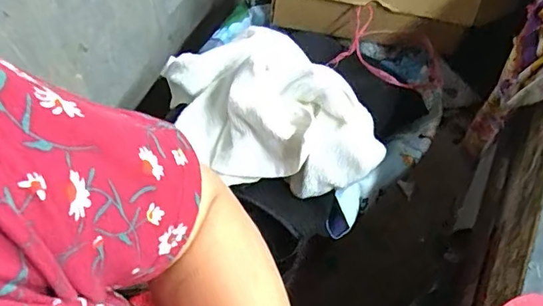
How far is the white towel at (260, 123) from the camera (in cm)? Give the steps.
Endpoints: (193, 146), (351, 86)
True span ≈ 18.5 cm
Apparent span = sqrt((351 - 193)^2 + (146 - 86)^2) = 169 px
Focal length ≈ 490 px
Distance from the camera = focal length * true span / apparent span = 490 * 18.5 / 169 = 53.6 cm
